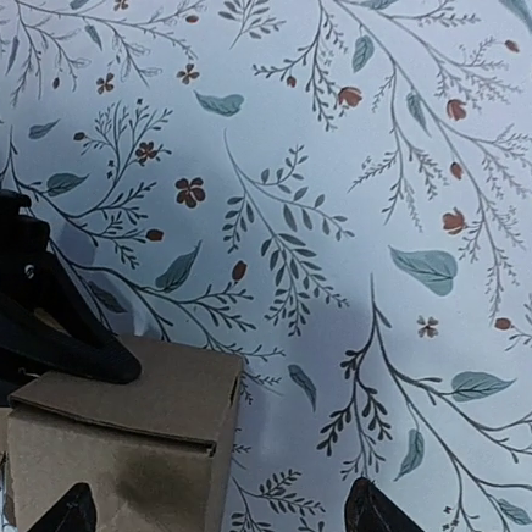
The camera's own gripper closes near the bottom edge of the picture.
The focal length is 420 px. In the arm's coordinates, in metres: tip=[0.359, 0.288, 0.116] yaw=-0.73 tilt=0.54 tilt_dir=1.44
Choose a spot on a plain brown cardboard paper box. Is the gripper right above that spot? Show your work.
Plain brown cardboard paper box: pixel (147, 442)
Going straight down, the gripper lands at: (290, 399)
Offset right in the image ~ -0.021 m
Offset up in the image ~ 0.013 m (measured in the arm's xy plane; from this camera angle, the point appears below the landing spot)
Image right, in the arm's axes = (cos(yaw), sin(yaw)) = (cos(-0.73), sin(-0.73)) = (0.745, -0.667)
Image up, in the arm's axes = (-sin(yaw), cos(yaw)) = (0.667, 0.745)
Move = offset right * image right + offset up * image up = -0.021 * (0.745, -0.667) + 0.013 * (0.667, 0.745) = (-0.007, 0.024) m
Target = tip + move = (0.359, 0.288) + (-0.007, 0.024) = (0.352, 0.312) m
Distance to move = sqrt((-0.007)**2 + 0.024**2) = 0.025 m
Lined up (within 0.02 m)? 0.025 >= 0.02, so no
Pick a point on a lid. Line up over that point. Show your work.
Lid: pixel (182, 395)
Going straight down, the gripper lands at: (290, 399)
Offset right in the image ~ -0.024 m
Offset up in the image ~ 0.019 m
Image right, in the arm's axes = (cos(yaw), sin(yaw)) = (cos(-0.73), sin(-0.73)) = (0.745, -0.667)
Image up, in the arm's axes = (-sin(yaw), cos(yaw)) = (0.667, 0.745)
Move = offset right * image right + offset up * image up = -0.024 * (0.745, -0.667) + 0.019 * (0.667, 0.745) = (-0.005, 0.030) m
Target = tip + move = (0.359, 0.288) + (-0.005, 0.030) = (0.354, 0.318) m
Distance to move = sqrt((-0.005)**2 + 0.030**2) = 0.030 m
Lined up before moving (within 0.02 m)? 0.030 >= 0.02, so no
